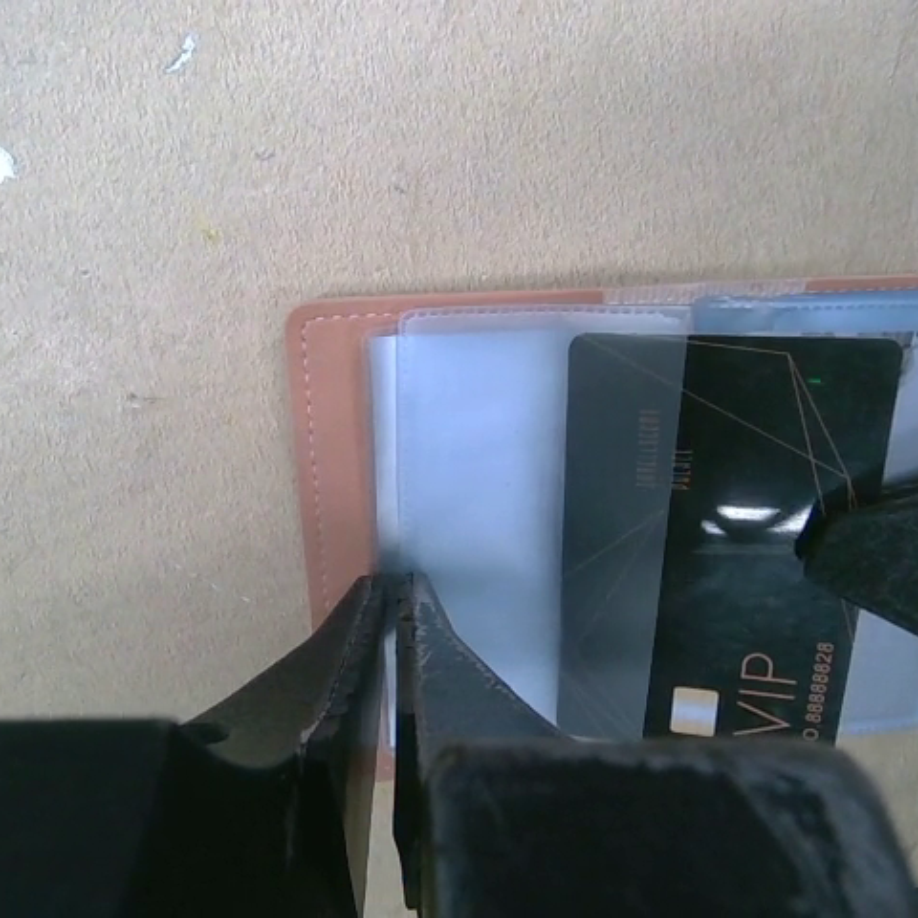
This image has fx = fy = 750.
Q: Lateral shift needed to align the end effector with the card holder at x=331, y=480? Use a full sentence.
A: For the fingers to line up with the card holder at x=331, y=480, the hand should shift 0.011 metres left.
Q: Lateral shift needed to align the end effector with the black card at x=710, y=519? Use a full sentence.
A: For the fingers to line up with the black card at x=710, y=519, the hand should shift 0.062 metres right.
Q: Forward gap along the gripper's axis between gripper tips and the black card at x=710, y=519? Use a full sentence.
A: The along-axis distance from the fingertips to the black card at x=710, y=519 works out to 0.007 metres.
